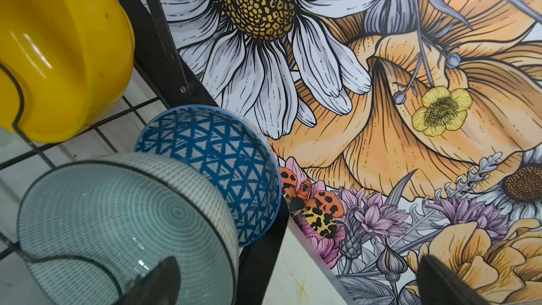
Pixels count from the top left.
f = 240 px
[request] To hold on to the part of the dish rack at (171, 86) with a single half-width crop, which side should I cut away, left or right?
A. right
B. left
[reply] A. right
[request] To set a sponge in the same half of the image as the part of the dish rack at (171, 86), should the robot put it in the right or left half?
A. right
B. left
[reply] B. left
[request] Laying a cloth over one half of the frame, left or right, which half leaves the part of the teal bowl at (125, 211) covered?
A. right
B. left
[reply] B. left
